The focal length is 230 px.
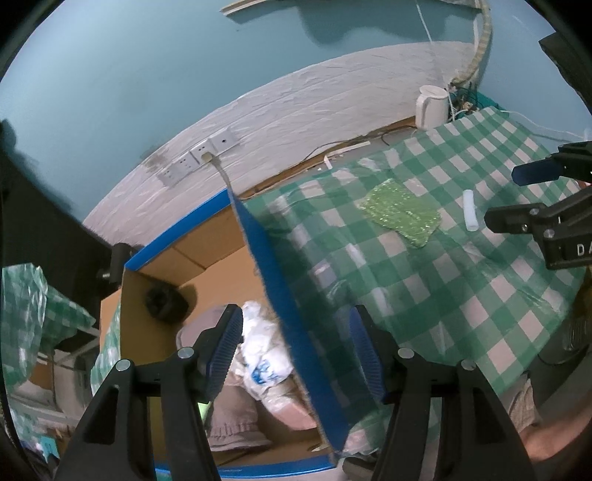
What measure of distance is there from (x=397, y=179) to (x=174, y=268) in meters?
0.390

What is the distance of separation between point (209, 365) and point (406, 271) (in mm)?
250

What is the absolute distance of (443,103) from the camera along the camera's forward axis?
23.04 inches

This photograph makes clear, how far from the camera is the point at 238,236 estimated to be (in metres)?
0.337

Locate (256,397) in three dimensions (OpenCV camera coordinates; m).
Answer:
(-0.041, 0.159, 0.204)

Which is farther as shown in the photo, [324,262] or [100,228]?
[100,228]

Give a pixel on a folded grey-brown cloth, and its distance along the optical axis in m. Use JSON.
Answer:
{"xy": [233, 418], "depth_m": 0.186}

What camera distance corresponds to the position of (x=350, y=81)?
656 millimetres

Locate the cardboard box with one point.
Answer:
[281,296]

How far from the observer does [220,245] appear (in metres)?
0.337

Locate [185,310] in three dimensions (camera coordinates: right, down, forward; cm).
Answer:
(-18.0, 10.1, 33.6)

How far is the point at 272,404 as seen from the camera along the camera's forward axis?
19.5cm

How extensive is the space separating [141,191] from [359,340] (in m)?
0.976

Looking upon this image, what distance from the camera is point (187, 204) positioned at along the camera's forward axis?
897 millimetres

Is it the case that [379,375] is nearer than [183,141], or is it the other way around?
[379,375]

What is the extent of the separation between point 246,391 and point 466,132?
0.576m

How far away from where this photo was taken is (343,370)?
8.75 inches

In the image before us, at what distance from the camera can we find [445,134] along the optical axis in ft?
1.066
